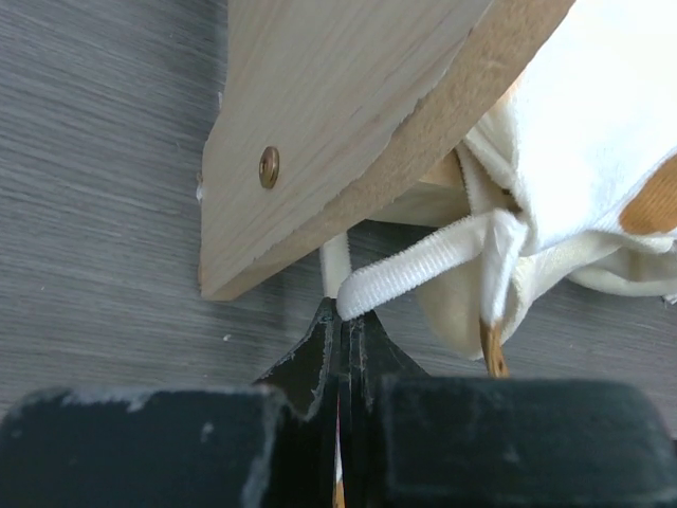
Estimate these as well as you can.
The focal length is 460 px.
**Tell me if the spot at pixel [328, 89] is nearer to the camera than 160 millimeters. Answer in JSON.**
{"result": true}

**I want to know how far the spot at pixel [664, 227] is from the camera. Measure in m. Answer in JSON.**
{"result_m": 0.127}

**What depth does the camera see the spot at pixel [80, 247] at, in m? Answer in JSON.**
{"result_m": 0.191}

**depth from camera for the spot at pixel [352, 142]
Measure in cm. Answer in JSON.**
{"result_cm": 9.0}

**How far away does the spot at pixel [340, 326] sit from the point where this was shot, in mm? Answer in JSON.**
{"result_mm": 118}

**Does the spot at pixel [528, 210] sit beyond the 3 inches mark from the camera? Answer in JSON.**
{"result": true}

